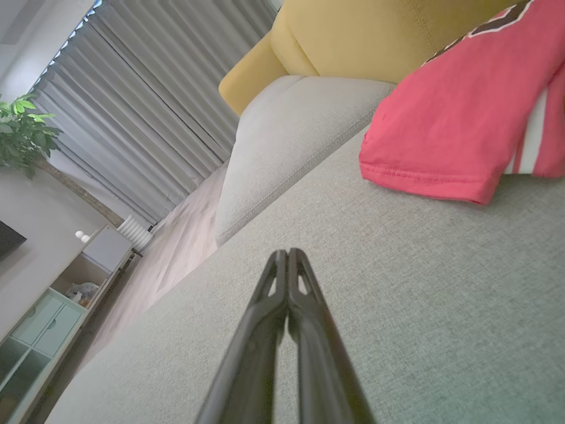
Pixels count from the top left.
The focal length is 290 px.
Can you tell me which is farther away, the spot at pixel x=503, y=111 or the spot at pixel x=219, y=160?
the spot at pixel x=219, y=160
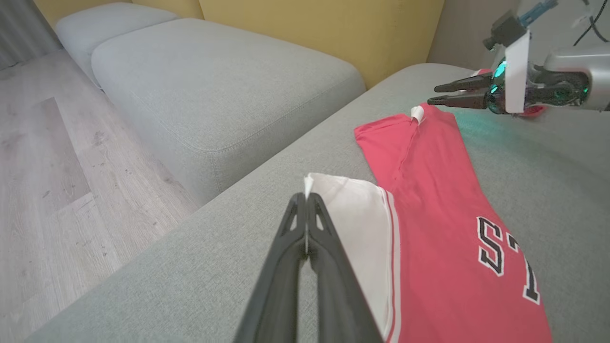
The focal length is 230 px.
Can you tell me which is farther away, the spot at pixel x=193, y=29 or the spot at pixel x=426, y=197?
the spot at pixel x=193, y=29
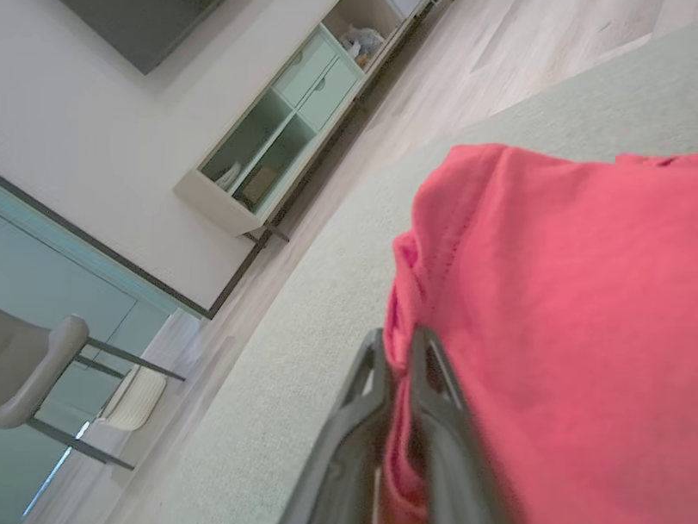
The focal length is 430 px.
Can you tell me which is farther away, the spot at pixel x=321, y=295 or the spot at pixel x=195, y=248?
the spot at pixel x=195, y=248
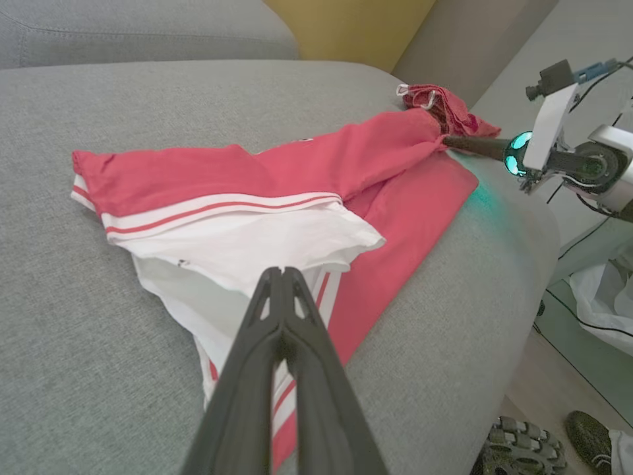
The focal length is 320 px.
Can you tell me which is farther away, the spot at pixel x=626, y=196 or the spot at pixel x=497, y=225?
the spot at pixel x=497, y=225
